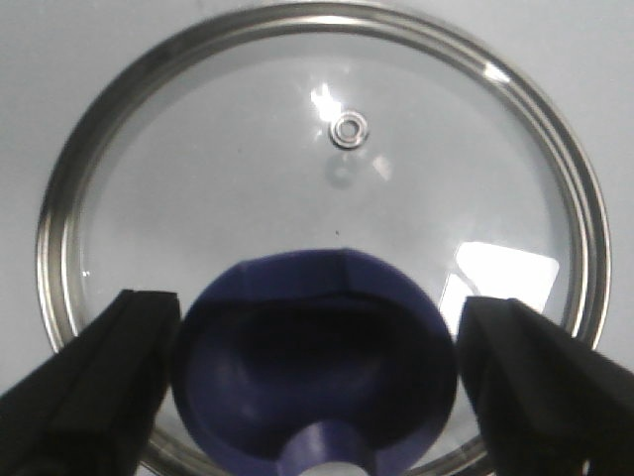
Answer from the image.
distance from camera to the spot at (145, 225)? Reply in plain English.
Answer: In this image, the depth of the spot at (145, 225) is roughly 0.149 m.
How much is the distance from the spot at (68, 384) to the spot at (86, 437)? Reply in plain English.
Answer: In the real scene, the spot at (68, 384) and the spot at (86, 437) are separated by 0.012 m, point to point.
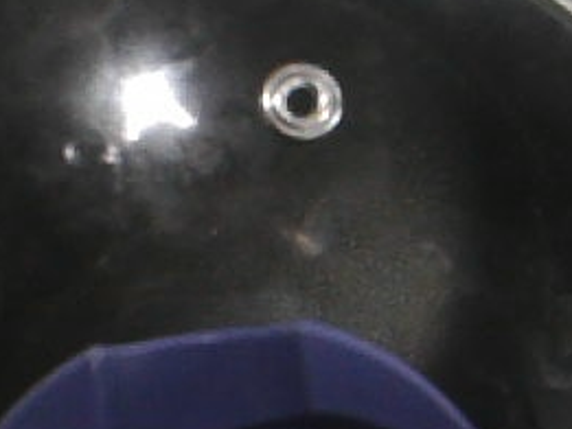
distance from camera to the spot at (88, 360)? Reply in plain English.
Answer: In this image, the depth of the spot at (88, 360) is roughly 0.099 m.
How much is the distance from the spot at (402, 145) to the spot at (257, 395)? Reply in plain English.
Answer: In the real scene, the spot at (402, 145) and the spot at (257, 395) are separated by 0.146 m, point to point.
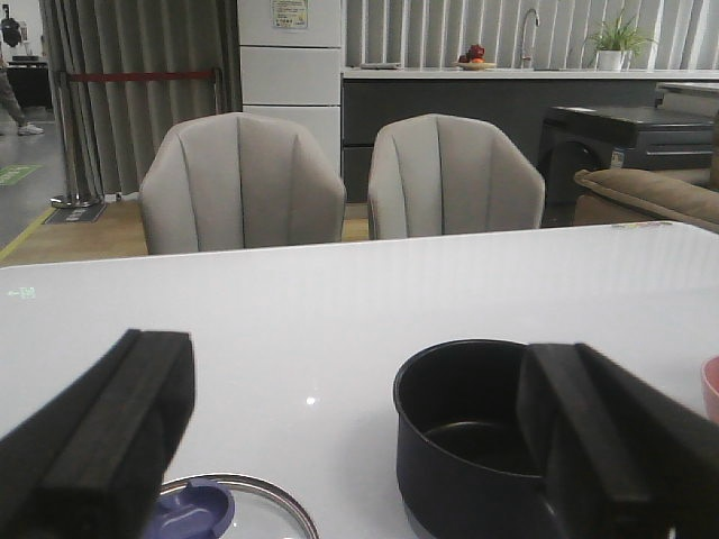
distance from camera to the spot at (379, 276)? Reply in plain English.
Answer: In this image, the depth of the spot at (379, 276) is roughly 0.835 m.
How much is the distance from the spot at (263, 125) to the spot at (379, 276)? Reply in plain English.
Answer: In the real scene, the spot at (263, 125) and the spot at (379, 276) are separated by 0.640 m, point to point.
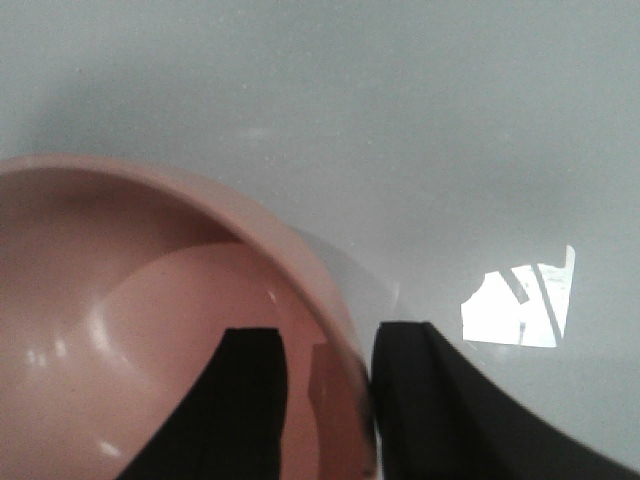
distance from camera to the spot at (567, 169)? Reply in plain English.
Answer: In this image, the depth of the spot at (567, 169) is roughly 0.143 m.
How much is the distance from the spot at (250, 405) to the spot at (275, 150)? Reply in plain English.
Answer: In the real scene, the spot at (250, 405) and the spot at (275, 150) are separated by 0.097 m, point to point.
